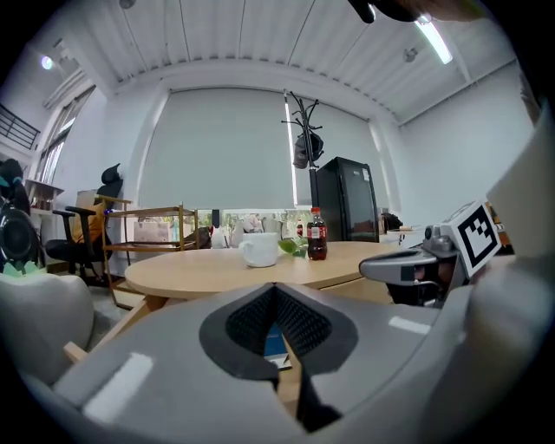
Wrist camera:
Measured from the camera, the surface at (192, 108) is 4 feet away.
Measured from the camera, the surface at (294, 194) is 5 feet away.
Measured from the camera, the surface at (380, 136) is 6 feet away.
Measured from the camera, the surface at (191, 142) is 4 feet away.
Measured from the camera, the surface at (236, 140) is 4 feet away.
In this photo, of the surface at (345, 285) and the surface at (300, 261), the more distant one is the surface at (300, 261).
